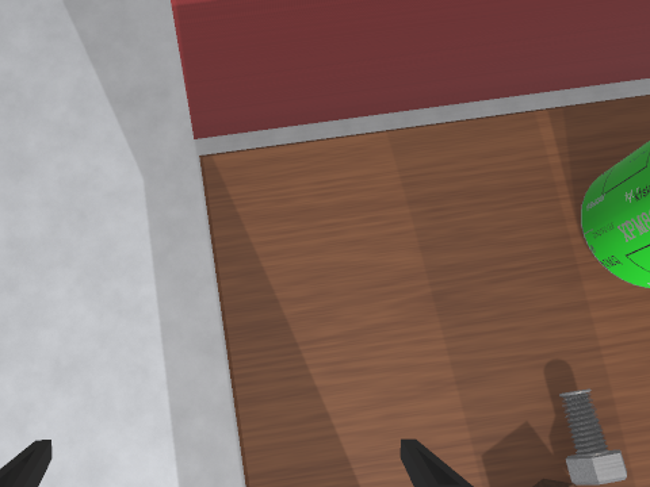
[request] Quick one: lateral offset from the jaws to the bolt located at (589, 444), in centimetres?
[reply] 18.0 centimetres to the right
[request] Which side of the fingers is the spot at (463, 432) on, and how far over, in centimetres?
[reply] 12.3 centimetres to the right
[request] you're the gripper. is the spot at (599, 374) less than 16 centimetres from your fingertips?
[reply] No
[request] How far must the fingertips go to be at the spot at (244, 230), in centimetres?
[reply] 22.4 centimetres
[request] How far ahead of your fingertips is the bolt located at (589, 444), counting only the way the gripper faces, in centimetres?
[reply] 15.3 centimetres
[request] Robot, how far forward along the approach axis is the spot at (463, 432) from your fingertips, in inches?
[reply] 6.8 inches
